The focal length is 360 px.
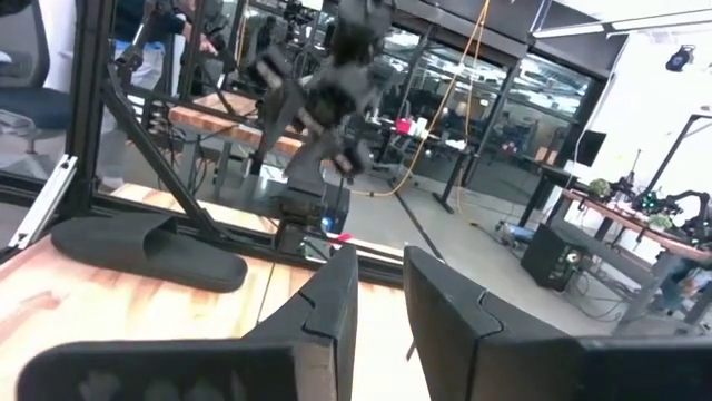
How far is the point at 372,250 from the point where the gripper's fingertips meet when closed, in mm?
730

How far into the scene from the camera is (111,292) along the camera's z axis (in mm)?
479

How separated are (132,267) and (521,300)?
123.24 inches

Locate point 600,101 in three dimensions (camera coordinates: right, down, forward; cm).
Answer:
(322.5, -125.8, 469.4)

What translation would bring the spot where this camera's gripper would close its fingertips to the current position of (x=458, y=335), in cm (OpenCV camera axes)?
(1.0, 0.8, -4.0)

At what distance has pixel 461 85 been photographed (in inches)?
185.65

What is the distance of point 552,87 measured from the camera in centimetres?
472.6

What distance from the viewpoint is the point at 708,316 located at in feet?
10.34

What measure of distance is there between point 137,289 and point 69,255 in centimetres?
11.4

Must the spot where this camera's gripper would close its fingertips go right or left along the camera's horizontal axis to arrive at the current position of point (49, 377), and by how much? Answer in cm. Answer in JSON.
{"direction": "left", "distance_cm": 4.1}

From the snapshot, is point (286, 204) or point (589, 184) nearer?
point (286, 204)

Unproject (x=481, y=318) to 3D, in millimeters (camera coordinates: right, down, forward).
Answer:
(23, 22, 65)

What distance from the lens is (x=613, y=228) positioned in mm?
3550

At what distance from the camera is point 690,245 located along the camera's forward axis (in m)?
2.83

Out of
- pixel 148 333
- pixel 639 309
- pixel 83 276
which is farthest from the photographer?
pixel 639 309

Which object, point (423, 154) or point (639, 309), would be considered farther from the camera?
point (423, 154)

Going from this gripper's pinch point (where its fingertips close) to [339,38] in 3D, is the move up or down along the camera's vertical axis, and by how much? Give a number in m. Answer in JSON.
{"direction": "up", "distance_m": 0.206}

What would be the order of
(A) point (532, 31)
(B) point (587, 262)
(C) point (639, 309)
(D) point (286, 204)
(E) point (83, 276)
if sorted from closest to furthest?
(E) point (83, 276)
(D) point (286, 204)
(C) point (639, 309)
(B) point (587, 262)
(A) point (532, 31)

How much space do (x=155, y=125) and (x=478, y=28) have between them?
4164mm

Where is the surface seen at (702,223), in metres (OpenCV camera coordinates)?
(2.907, 0.211, 2.988)

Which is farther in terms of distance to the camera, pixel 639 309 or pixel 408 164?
pixel 408 164

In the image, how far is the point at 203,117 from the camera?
5.302ft

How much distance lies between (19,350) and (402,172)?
4838 mm

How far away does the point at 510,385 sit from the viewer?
0.05 meters

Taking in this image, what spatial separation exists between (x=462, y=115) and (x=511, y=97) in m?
0.68

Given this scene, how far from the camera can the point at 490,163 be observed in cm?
498.9

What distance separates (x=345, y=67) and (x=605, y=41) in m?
5.52
